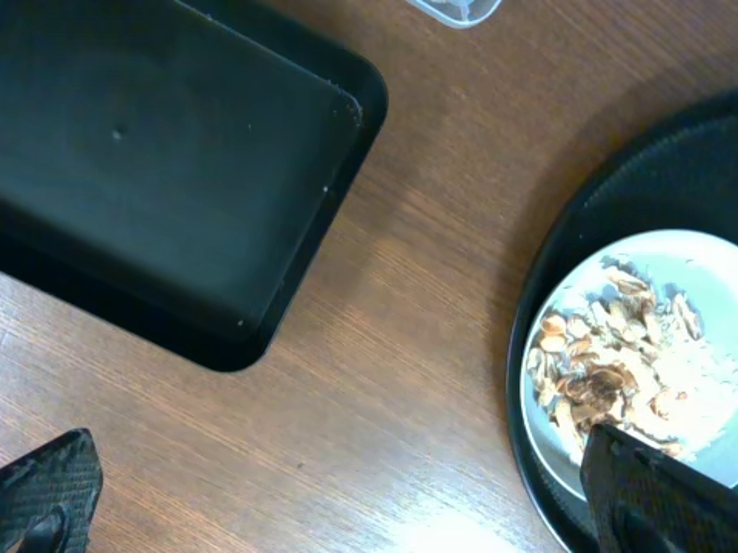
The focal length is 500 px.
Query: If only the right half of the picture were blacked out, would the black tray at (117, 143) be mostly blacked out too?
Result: no
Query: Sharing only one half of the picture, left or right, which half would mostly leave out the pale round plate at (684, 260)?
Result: left
